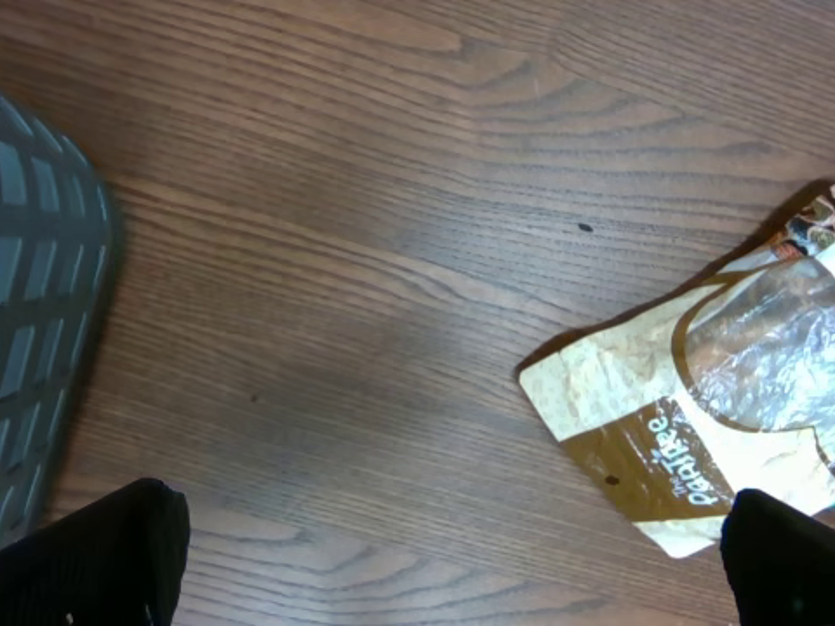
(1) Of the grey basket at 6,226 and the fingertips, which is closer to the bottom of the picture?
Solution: The fingertips
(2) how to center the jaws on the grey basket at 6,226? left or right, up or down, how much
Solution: Left by 0.145 meters, up by 0.018 meters
